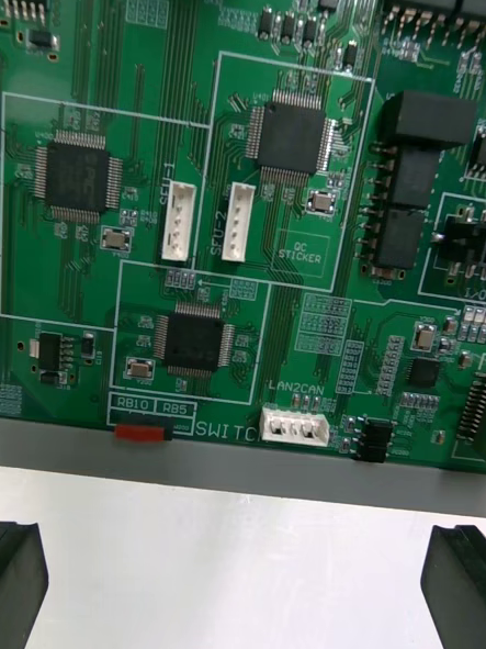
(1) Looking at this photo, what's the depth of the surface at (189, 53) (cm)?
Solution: 6.7 cm.
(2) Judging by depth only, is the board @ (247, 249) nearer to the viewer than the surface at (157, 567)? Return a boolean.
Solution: True
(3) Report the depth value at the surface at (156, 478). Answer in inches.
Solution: 3.4 in.
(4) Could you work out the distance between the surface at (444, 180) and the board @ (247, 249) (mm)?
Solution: 36 mm.
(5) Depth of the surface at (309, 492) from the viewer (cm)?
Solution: 8.8 cm.
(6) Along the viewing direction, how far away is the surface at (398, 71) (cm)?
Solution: 6.9 cm.
